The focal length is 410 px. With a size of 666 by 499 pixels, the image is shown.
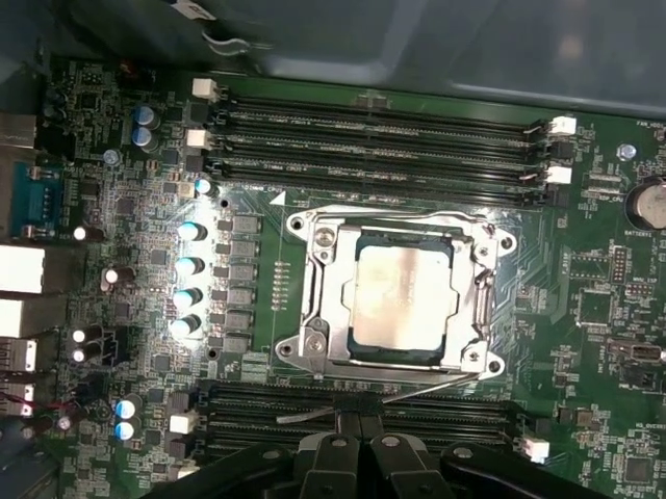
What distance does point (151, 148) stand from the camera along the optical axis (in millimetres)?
178

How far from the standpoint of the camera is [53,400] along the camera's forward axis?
0.179m

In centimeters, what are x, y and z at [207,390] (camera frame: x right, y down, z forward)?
(-5.3, 5.7, 17.3)

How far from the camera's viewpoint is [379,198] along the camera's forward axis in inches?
7.27

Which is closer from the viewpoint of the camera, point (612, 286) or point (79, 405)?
point (79, 405)

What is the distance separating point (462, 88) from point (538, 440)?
15.5 cm

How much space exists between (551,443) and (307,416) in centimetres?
11.6

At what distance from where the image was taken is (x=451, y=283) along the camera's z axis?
0.591 feet

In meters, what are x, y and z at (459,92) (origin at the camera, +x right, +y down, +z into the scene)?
(0.056, -0.072, 0.182)

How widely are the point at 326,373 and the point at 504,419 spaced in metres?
0.084

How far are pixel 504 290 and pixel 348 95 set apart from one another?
0.114 metres

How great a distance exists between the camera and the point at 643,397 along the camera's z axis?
0.193 m

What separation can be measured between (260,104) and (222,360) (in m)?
0.115

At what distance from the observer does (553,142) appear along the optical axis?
6.78 inches

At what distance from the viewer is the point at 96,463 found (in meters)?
0.183

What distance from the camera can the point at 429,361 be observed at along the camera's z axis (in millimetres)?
184

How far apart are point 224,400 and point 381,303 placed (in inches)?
3.20

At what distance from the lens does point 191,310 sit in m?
0.183

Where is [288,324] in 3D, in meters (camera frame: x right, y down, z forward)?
(-0.020, 0.031, 0.185)
